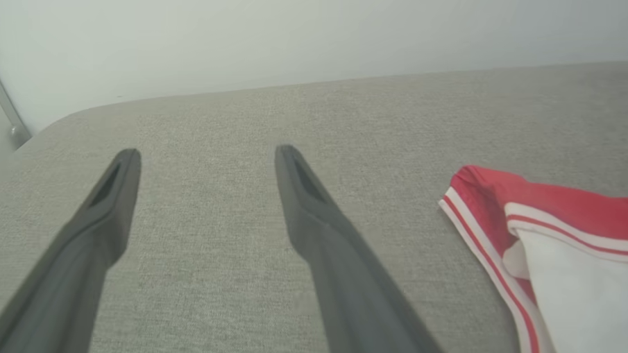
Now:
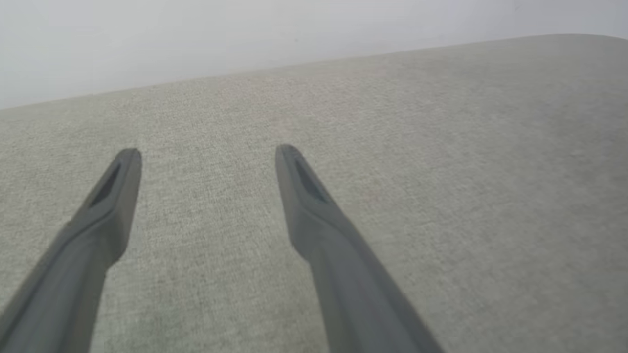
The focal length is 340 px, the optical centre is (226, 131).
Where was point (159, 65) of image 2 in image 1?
[345, 64]
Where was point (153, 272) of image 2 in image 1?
[389, 172]
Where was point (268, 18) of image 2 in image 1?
[448, 27]
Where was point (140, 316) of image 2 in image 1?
[386, 188]
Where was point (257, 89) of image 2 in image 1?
[443, 84]
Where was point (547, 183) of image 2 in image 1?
out of view
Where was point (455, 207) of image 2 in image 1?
[600, 167]
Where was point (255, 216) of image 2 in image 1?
[450, 156]
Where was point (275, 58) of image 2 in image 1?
[450, 62]
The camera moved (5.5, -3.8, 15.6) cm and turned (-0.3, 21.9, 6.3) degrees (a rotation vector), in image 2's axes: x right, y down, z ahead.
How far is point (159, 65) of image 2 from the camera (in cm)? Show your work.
In image 1: (345, 64)
Lens distortion: small
Corrected for the turn = (345, 64) rotated by (0.3, -21.9, -6.3) degrees = (203, 61)
Disparity in x = 203 − 159 = 44 px
Pixels from centre = 203 − 226 = -23 px
Depth = (focal length × move right − pixels from centre × move ahead) ÷ disparity = (340 × 5.5 − (-23) × 15.6) ÷ 44 = (1870 − (-358.8)) ÷ 44 = 2228.8 ÷ 44 = 50.7 cm
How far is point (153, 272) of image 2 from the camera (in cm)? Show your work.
In image 1: (389, 172)
Lens distortion: small
Corrected for the turn = (389, 172) rotated by (0.3, -21.9, -6.3) degrees = (251, 157)
Disparity in y = 157 − 272 = -115 px
Pixels from centre = 157 − 131 = 26 px
Depth = (focal length × move down − pixels from centre × move ahead) ÷ disparity = (340 × (-3.8) − 26 × 15.6) ÷ (-115) = (-1292 − 405.6) ÷ (-115) = -1697.6 ÷ (-115) = 14.8 cm
